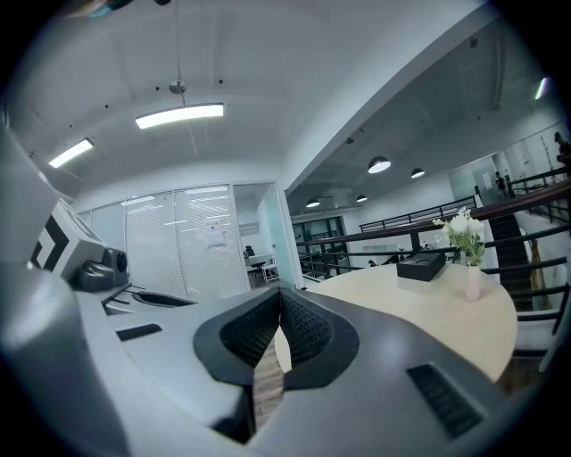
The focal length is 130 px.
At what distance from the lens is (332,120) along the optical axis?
1.311 m

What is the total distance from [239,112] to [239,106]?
13.7 centimetres

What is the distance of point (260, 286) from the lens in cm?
336.0

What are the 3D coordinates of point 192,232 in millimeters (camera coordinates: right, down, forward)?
(-1567, 136, 2073)

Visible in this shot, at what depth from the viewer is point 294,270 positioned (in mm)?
2566

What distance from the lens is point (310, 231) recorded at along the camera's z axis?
640.2 cm

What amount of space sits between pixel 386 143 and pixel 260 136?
3.955 meters

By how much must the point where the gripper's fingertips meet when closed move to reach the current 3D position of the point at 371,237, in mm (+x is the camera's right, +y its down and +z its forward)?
(896, 80, 1107)

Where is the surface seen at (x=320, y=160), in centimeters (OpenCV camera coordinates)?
(55.5, -95.2, 184.5)

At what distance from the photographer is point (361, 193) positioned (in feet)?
20.857

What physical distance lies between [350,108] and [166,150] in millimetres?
3225

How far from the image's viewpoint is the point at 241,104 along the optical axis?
1882 mm

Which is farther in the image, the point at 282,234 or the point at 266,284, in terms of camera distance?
the point at 266,284

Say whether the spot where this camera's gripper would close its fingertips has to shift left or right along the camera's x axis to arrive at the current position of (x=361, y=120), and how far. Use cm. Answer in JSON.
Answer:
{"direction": "right", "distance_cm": 84.3}

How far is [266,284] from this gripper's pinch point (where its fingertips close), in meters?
3.703

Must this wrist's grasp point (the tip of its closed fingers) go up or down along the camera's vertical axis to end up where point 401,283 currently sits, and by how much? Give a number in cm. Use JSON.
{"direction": "down", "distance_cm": 24.3}

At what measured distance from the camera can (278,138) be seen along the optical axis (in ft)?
9.035

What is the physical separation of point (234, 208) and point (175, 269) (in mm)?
1499

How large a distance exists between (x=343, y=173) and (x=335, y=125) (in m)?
4.383

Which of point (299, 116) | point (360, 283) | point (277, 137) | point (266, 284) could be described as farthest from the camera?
point (266, 284)

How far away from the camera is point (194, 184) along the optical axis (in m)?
2.170

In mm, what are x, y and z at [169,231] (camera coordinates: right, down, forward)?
(-1954, 121, 1931)

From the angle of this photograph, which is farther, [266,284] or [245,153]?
[266,284]

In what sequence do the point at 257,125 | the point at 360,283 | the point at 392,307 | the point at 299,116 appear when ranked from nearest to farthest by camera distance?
the point at 392,307
the point at 360,283
the point at 299,116
the point at 257,125

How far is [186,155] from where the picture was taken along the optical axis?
216.0 cm

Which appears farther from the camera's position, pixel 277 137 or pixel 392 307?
pixel 277 137

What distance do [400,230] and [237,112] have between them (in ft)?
9.915
